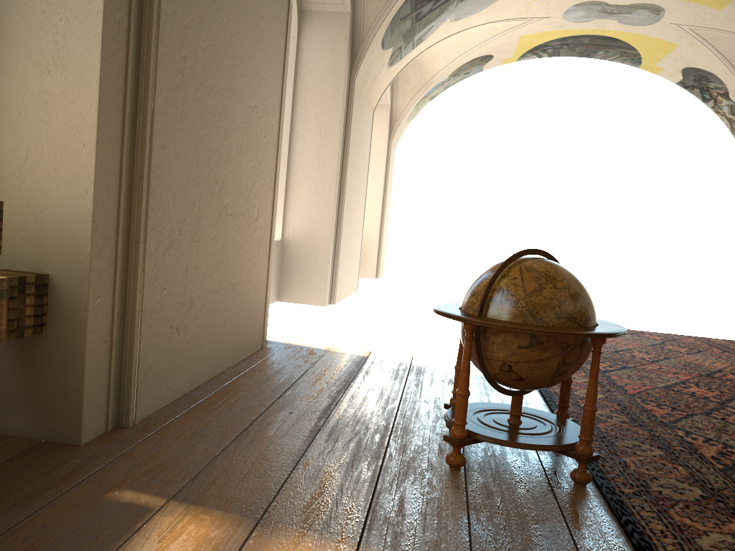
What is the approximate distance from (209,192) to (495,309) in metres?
2.65

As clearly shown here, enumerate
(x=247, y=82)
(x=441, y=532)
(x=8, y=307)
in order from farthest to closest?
(x=247, y=82), (x=8, y=307), (x=441, y=532)

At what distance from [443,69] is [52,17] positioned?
1579 cm

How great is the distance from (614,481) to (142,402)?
126 inches

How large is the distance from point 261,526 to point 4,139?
2713 millimetres

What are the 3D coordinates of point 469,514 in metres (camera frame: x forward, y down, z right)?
(3.43, 1.22, 0.55)

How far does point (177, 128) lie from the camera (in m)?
4.56

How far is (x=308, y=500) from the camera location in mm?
3400

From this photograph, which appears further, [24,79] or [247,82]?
[247,82]

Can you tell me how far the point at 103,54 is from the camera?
3685mm

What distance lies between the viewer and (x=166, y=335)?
4735mm

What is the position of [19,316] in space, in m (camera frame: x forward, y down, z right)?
(3.59, 0.16, -1.96)

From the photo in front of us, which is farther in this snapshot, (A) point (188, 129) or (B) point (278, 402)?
(B) point (278, 402)

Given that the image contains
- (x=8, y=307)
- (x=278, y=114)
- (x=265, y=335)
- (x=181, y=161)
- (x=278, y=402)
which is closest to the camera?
(x=8, y=307)

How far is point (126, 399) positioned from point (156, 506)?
4.21 ft

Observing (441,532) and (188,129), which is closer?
(441,532)

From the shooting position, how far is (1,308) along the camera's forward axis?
135 inches

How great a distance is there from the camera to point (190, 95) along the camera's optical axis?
4.72 metres

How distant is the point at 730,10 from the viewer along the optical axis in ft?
47.2

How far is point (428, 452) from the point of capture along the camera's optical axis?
4343mm

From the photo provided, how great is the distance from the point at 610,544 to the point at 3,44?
436 cm

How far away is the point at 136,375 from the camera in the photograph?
4.31m

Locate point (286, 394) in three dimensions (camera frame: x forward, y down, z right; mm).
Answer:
(5442, 913, -697)
